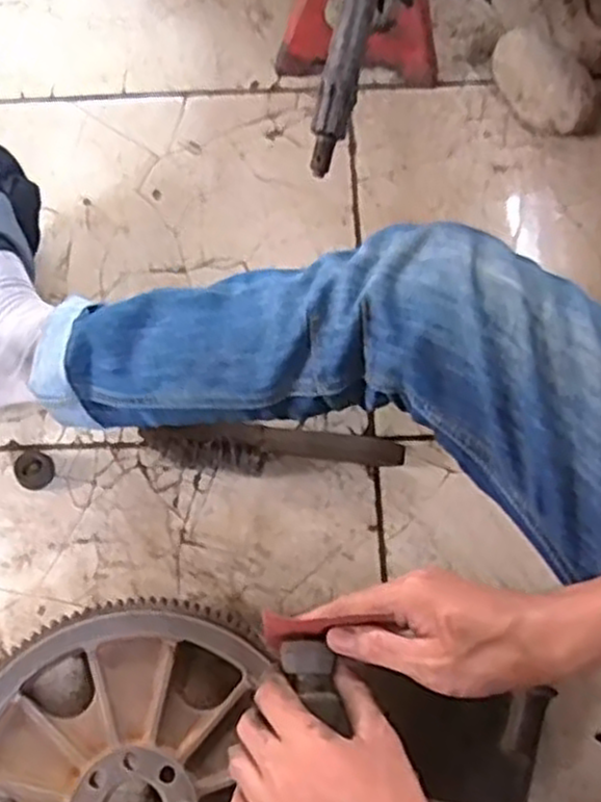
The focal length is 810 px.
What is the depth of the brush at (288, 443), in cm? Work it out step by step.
Edges: (147, 446), (405, 446)
Actual size across the view ≈ 23.6 cm
Apparent size = 405 - 147 = 258 px
Depth = focal length * actual size / apparent size = 810 * 23.6 / 258 = 74.1 cm
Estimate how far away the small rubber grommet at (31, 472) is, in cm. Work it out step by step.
Edges: (13, 470), (55, 470)
Actual size across the view ≈ 4.0 cm
Apparent size = 55 - 13 = 42 px
Depth = focal length * actual size / apparent size = 810 * 4.0 / 42 = 77.1 cm
